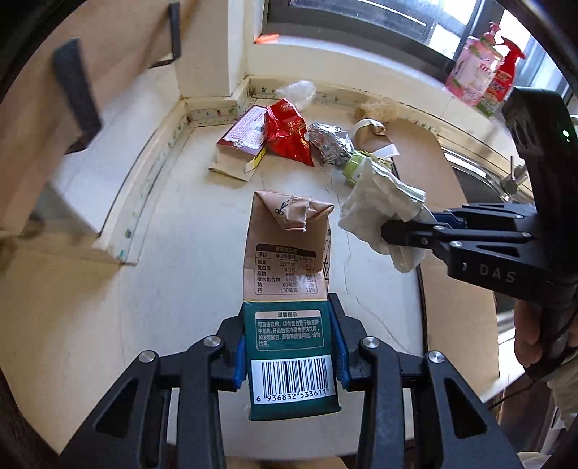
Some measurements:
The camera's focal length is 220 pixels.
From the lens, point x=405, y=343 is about 19.6 cm away.
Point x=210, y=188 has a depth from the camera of 25.6 cm.
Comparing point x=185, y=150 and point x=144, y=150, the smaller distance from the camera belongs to point x=144, y=150.
